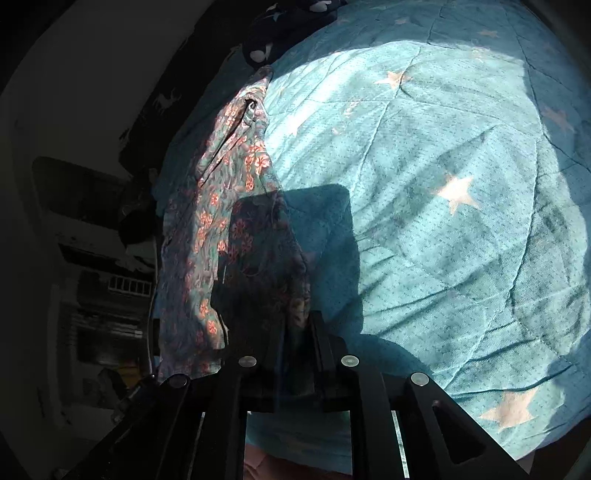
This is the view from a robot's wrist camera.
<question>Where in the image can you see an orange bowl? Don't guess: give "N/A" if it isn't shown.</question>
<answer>N/A</answer>
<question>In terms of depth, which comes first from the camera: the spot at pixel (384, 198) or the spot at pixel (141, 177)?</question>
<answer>spot at pixel (384, 198)</answer>
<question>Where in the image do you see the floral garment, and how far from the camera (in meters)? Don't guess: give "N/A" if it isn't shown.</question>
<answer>(221, 206), 0.244 m</answer>
